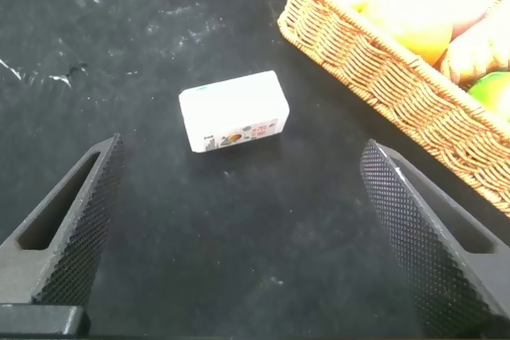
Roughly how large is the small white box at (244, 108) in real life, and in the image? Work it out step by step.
Real size ~ 8.1 cm
Edge pixels: (185, 123), (285, 99)
Size in the image = sqrt((285 - 185)**2 + (123 - 99)**2) = 103 px
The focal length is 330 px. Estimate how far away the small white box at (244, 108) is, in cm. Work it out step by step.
Distance from the camera = focal length * real size / size in the image = 330 * 8.1 / 103 = 26.0 cm
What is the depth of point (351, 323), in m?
0.24
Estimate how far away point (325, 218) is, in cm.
26.7
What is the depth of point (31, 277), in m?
0.07
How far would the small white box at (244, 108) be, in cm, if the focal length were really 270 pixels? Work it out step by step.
Distance from the camera = focal length * real size / size in the image = 270 * 8.1 / 103 = 21.2 cm
